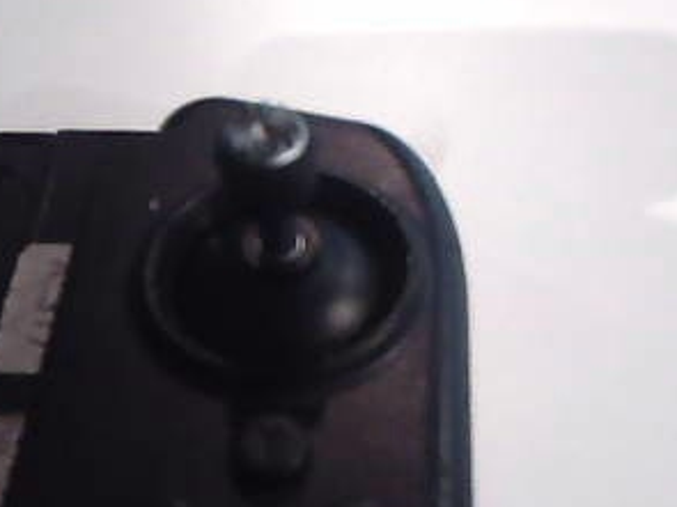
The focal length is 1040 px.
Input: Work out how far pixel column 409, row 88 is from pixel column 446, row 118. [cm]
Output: About 0.9 centimeters.
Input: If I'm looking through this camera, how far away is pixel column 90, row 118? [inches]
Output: About 7.1 inches.
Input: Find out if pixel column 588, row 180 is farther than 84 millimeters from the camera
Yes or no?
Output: Yes.
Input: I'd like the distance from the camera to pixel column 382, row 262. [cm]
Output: About 11.0 centimeters.
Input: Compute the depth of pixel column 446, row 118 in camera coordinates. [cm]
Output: About 17.8 centimeters.
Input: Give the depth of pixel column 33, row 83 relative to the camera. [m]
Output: About 0.187 meters.
